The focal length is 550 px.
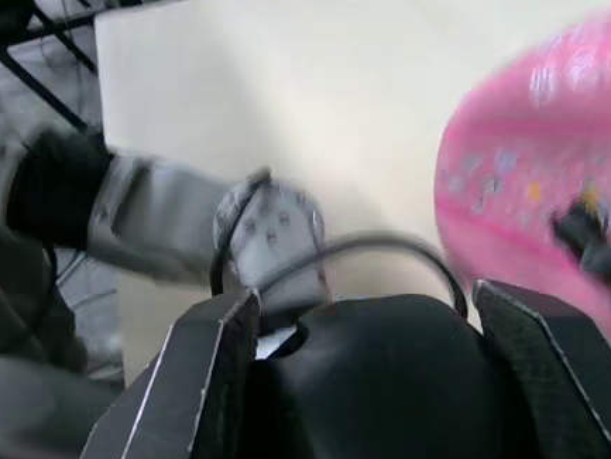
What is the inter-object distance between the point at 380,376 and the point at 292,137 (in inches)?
17.03

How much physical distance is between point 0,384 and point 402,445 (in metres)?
0.429

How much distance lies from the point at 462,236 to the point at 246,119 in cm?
30.4

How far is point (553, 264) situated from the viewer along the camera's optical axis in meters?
0.248

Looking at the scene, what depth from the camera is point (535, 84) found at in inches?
9.26

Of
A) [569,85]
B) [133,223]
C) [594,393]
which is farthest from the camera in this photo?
[133,223]

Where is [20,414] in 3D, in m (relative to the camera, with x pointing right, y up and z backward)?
(-0.212, -0.137, -0.402)

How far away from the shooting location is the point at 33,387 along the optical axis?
16.55 inches

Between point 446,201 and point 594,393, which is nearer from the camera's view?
point 594,393

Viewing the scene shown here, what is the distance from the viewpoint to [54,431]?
1.343ft

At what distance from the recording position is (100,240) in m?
0.274

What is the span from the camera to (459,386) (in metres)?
0.075

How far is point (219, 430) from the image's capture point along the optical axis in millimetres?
69

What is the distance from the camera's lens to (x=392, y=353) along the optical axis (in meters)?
0.079

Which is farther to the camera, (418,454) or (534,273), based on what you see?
(534,273)

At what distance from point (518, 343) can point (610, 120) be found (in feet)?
0.605

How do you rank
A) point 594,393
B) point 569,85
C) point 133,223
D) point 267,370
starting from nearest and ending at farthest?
1. point 594,393
2. point 267,370
3. point 569,85
4. point 133,223

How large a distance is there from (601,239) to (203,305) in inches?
6.87

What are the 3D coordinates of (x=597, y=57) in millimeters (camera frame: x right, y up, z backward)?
(116, 68, -219)

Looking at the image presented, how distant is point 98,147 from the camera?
0.283 metres

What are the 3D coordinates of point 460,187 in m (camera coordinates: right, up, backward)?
(0.077, 0.021, -0.276)

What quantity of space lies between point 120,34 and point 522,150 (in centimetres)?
60.2

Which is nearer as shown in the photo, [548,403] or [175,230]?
[548,403]
